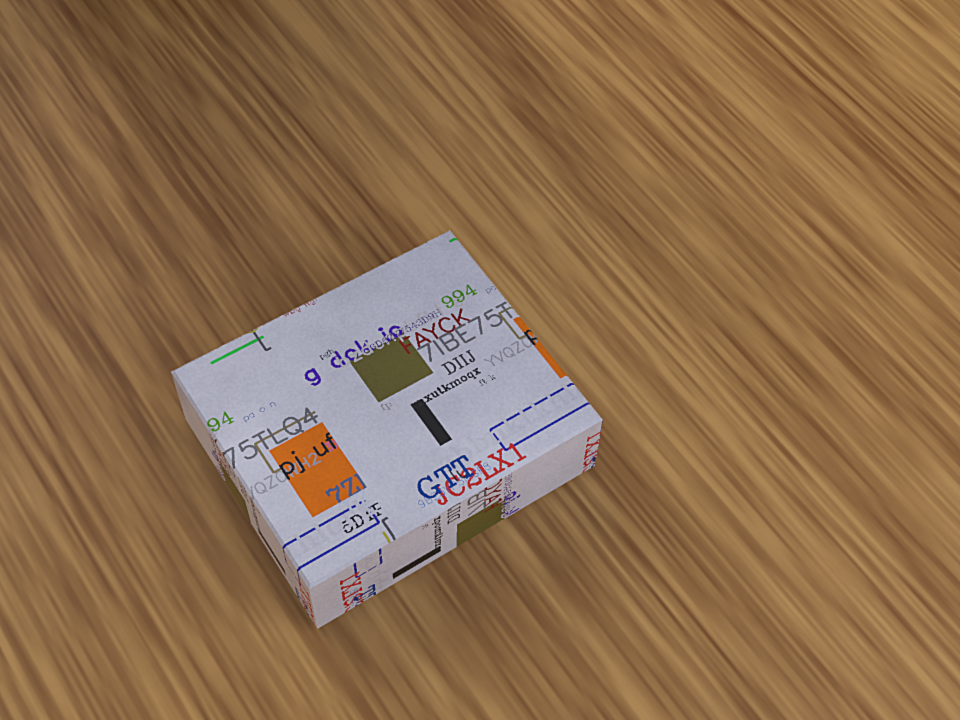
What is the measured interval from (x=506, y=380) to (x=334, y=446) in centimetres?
4.8

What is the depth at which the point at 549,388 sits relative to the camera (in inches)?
14.58

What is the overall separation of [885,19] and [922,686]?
233 millimetres

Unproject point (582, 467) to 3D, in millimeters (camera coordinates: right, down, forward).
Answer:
(27, 29, 383)

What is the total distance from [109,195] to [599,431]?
0.562 feet

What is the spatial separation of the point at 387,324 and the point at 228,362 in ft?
0.14

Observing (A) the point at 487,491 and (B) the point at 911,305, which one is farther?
(B) the point at 911,305

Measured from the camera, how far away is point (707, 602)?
1.205 ft

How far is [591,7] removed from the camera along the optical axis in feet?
1.58

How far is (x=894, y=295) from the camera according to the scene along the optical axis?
1.378 ft

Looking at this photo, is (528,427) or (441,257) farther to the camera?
(441,257)

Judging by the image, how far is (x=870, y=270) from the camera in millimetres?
425

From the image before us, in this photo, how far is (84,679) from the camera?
354 mm

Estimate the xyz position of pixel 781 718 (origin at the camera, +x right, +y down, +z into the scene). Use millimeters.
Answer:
(74, 88, 351)

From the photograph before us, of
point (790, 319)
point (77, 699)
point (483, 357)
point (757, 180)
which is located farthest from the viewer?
point (757, 180)

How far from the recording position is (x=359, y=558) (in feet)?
1.13

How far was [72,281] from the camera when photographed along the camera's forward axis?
16.46 inches
